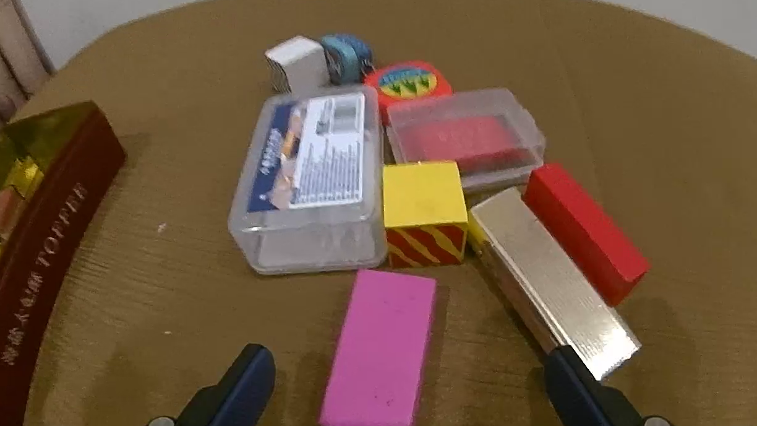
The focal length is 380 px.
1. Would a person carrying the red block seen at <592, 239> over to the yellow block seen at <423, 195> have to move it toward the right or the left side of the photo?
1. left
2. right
1
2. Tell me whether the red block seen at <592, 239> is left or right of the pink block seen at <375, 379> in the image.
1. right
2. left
1
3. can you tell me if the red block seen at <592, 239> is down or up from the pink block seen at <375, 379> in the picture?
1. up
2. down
1
